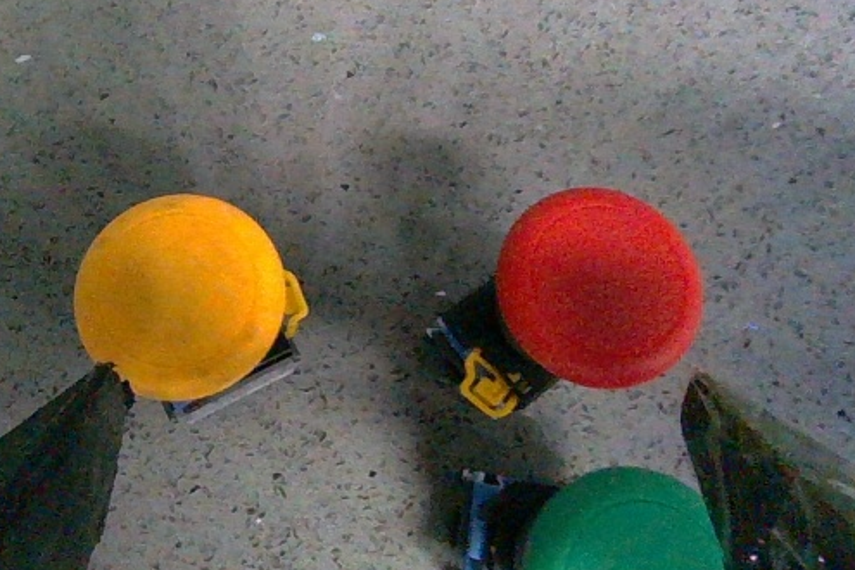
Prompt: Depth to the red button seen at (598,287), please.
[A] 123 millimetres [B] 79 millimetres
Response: [A]

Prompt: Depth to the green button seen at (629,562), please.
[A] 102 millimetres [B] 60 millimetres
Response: [A]

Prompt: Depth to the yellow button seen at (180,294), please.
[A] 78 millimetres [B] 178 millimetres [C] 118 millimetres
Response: [C]

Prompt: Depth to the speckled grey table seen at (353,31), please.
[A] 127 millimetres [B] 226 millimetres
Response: [B]

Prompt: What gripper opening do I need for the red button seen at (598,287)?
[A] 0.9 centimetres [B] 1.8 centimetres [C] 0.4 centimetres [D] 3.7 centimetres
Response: [D]

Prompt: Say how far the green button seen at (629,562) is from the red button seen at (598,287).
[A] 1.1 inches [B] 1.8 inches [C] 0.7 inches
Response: [B]

